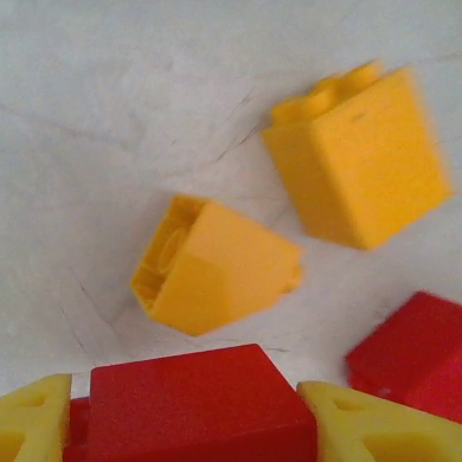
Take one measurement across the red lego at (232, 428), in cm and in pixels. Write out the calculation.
Actual size ≈ 3.5 cm
Edge pixels: (88, 428), (315, 428)
Size in pixels = 315 − 88 = 227 px
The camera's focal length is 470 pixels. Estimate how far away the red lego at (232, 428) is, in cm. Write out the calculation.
Depth = focal length × actual size / size in pixels = 470 × 3.5 / 227 = 7.2 cm
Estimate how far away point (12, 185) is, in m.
0.125
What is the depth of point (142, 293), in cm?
12.6
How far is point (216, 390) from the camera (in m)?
0.081
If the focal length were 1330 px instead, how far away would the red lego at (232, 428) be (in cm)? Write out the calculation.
Depth = focal length × actual size / size in pixels = 1330 × 3.5 / 227 = 20.5 cm
